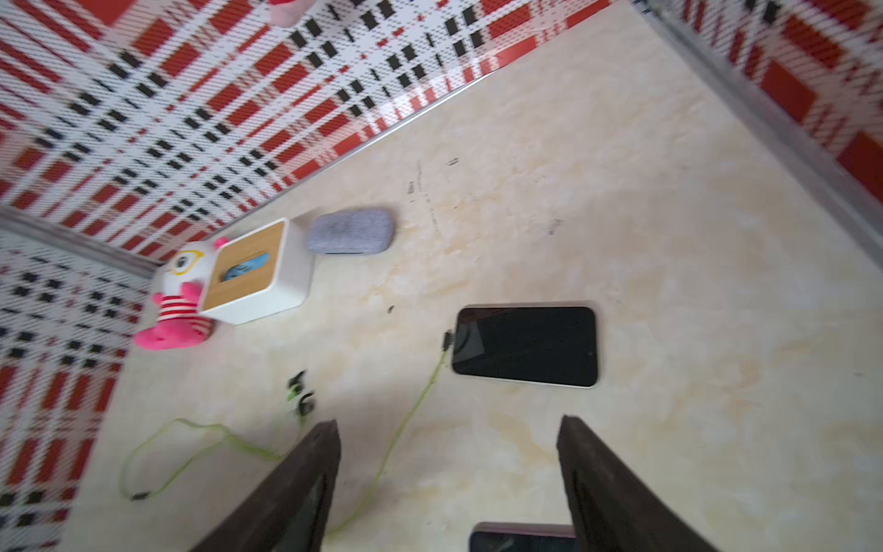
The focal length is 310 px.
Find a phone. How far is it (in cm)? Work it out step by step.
Location: (522, 343)
Edges: (454, 341), (597, 347)
Size in the image = √((597 − 454)² + (347 − 341)²) = 143 px
Real size ≈ 14.2 cm
Distance from the camera = focal length × real size / size in the image = 310 × 14.2 / 143 = 30.8 cm
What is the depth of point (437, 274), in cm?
40.0
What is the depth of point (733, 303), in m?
0.26
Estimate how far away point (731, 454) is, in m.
0.22
